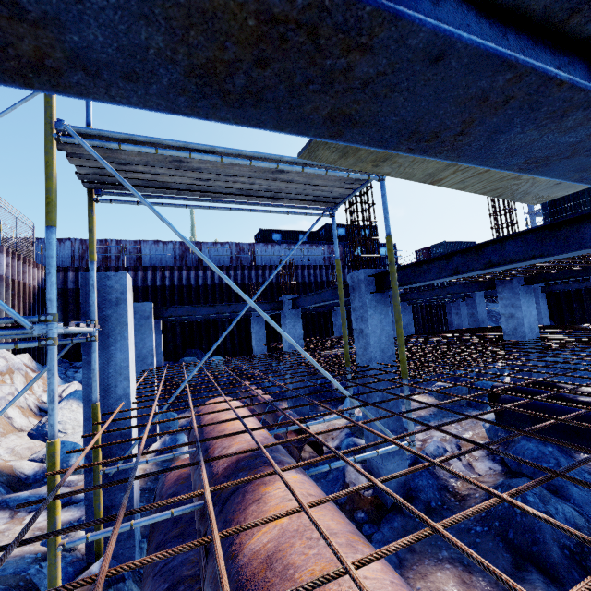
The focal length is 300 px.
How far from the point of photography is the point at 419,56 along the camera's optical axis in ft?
1.84

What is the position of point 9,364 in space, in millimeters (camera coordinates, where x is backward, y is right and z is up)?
(-10680, -10329, -2486)

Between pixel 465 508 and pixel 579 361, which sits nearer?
pixel 465 508

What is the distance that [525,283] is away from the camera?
8.17m

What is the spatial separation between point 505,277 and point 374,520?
6808 mm

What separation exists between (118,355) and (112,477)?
1727 millimetres

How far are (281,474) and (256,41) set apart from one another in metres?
2.12

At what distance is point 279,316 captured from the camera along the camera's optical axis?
21.0m

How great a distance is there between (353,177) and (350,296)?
122 inches

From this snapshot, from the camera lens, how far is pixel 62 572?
12.4ft

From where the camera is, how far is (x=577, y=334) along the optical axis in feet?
26.5

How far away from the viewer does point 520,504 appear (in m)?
1.43

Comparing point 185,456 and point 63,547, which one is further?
point 185,456

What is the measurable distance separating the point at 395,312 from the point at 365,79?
388 centimetres

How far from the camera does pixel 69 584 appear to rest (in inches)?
48.6

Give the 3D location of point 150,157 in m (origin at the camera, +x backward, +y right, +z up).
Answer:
(-3.59, -1.76, 1.68)

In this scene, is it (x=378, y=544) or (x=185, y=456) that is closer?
(x=378, y=544)

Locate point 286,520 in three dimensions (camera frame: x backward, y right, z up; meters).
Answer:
(-2.15, -0.06, -1.63)

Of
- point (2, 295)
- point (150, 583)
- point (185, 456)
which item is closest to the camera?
point (150, 583)

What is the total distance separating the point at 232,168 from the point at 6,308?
2865mm

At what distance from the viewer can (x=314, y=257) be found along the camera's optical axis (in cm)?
2525

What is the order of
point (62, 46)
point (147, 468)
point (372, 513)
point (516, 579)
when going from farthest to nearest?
point (147, 468)
point (372, 513)
point (516, 579)
point (62, 46)

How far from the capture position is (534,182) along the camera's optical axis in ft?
7.00
